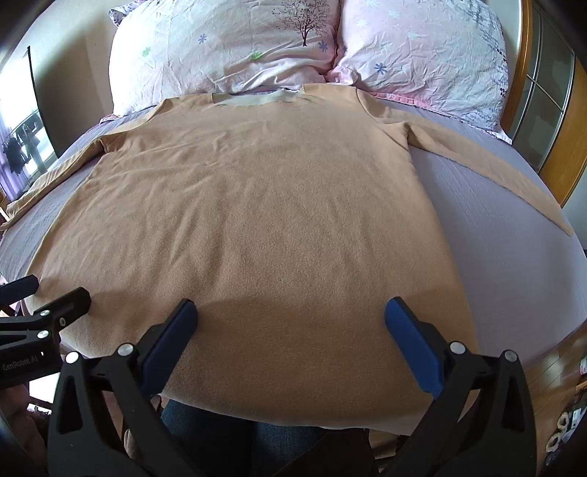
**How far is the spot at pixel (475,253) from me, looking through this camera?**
Close to 13.6 centimetres.

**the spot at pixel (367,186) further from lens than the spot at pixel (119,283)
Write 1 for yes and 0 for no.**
1

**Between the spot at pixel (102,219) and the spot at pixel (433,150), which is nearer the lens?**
The spot at pixel (102,219) is closer.

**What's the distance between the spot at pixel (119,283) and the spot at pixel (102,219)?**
Straight line: 8.7 centimetres.

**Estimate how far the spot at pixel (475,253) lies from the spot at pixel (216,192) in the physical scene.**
Best guess: 21.6 centimetres.

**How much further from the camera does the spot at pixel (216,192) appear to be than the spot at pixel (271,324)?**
Around 6.3 centimetres, I think.

